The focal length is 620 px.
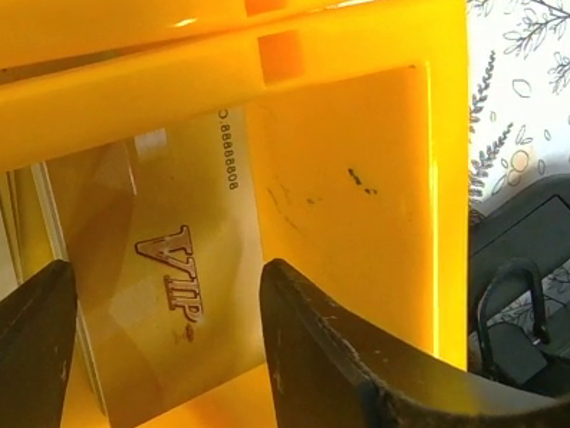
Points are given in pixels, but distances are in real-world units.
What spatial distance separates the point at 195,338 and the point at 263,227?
0.037 meters

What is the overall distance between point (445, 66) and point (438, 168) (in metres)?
0.019

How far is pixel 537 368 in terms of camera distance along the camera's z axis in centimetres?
23.2

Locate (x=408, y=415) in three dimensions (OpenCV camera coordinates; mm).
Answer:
(11, 19, 63)

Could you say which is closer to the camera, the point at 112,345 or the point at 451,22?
the point at 451,22

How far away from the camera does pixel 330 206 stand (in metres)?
0.148

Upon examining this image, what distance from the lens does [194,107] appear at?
3.74 inches

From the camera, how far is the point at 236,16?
95 mm

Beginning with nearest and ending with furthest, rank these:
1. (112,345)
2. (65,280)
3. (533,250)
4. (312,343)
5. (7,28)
(7,28) → (312,343) → (65,280) → (112,345) → (533,250)

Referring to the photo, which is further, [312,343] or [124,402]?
[124,402]

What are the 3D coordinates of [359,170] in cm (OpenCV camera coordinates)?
(1.5, -0.9, 13.5)

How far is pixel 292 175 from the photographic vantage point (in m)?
0.160

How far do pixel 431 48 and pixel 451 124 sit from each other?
0.61 inches

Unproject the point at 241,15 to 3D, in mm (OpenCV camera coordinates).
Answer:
(-7, -31, 96)

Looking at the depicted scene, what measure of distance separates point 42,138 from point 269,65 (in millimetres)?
37

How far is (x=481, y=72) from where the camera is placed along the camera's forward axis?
22.4 cm

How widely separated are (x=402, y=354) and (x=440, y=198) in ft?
0.130

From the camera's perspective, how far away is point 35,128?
0.083 meters

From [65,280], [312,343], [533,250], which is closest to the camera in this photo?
[312,343]

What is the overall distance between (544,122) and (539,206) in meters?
0.033

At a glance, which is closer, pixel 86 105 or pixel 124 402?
pixel 86 105

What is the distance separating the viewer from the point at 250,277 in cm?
18.5

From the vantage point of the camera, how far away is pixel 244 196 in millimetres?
178
